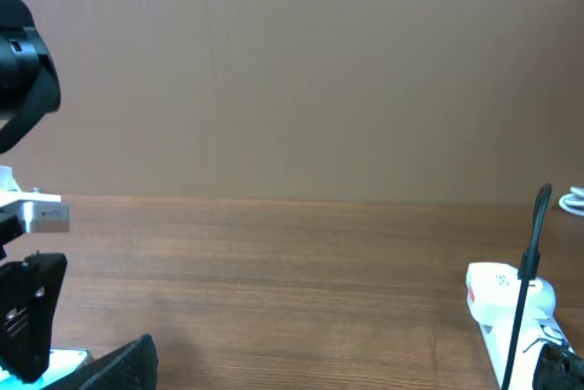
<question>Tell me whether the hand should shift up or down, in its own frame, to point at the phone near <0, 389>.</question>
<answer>down</answer>
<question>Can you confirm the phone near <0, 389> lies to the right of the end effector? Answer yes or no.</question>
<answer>no</answer>
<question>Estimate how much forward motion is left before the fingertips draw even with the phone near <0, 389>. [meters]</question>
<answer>0.140 meters</answer>
